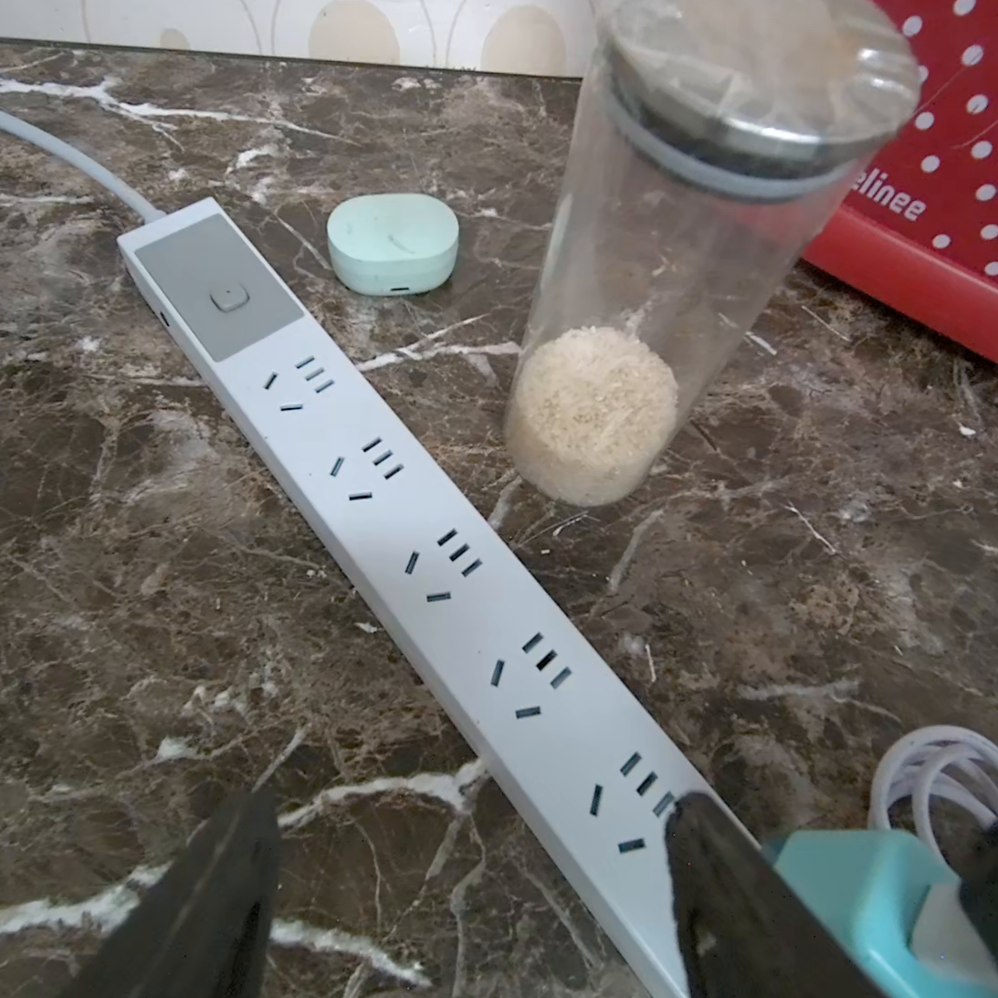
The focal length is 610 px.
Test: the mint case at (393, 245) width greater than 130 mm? No.
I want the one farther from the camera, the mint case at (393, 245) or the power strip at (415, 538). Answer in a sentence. That's the mint case.
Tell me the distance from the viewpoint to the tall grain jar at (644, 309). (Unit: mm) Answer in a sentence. It's roughly 158 mm from the lens.
